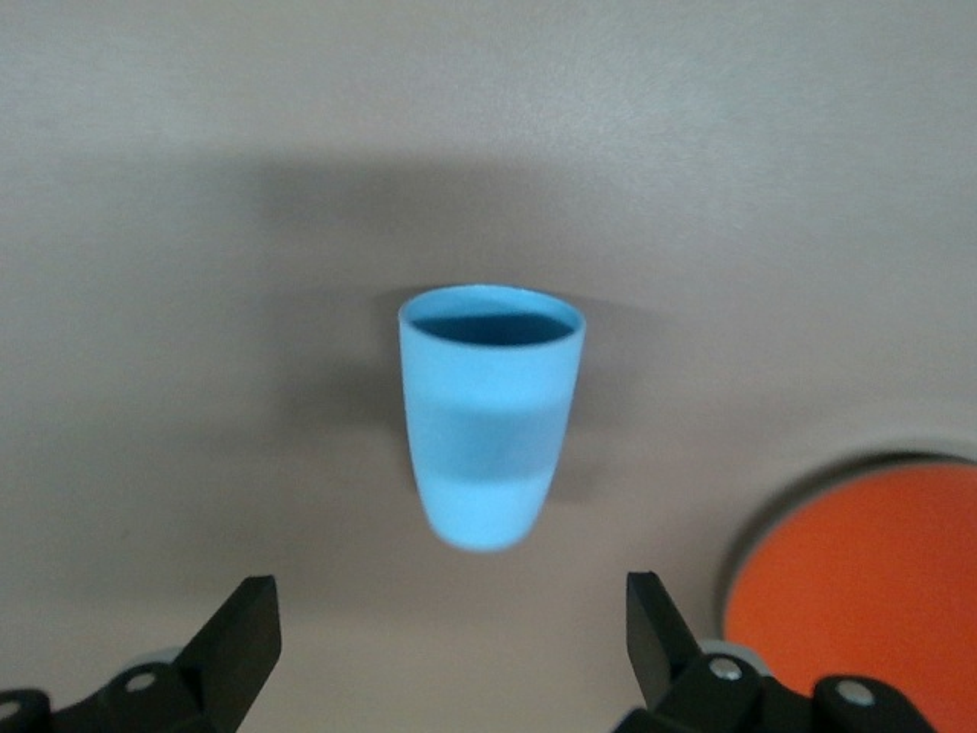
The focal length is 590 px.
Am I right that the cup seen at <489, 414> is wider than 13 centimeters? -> no
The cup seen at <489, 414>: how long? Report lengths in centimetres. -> 12.0 centimeters
